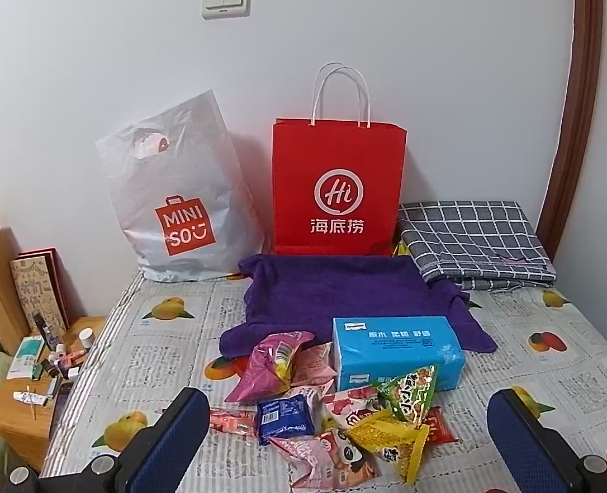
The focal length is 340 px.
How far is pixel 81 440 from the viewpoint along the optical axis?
0.296 m

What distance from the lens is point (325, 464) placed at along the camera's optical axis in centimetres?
24.4

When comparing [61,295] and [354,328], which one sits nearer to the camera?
[354,328]

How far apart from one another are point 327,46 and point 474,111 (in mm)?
341

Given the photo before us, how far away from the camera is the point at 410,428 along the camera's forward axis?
269 mm

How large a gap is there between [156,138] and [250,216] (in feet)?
0.736

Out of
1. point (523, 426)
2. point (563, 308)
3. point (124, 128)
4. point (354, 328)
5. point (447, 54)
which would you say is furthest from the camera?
point (447, 54)

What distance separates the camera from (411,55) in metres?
0.587

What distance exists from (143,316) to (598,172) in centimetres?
99.6

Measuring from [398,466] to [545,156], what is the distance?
80.1 centimetres

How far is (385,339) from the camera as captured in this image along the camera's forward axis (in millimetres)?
388

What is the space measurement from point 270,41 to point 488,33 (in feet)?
1.481

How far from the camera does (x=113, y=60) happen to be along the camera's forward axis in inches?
21.55

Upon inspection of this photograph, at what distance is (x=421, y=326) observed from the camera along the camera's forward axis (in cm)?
41.0

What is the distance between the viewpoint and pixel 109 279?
0.766 metres

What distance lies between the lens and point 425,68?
600mm

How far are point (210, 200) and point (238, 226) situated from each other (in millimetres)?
73

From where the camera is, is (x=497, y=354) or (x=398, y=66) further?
(x=398, y=66)

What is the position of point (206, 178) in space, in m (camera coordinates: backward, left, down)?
(-0.525, 0.155, -0.110)

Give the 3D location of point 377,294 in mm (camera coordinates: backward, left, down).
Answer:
(-575, -126, 81)

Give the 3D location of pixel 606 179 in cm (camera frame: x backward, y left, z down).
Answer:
(-55.5, -68.2, -19.0)

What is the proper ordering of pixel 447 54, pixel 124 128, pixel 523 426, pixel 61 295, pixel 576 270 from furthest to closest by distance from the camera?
pixel 61 295 > pixel 576 270 > pixel 447 54 > pixel 124 128 > pixel 523 426

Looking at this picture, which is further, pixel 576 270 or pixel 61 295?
pixel 61 295
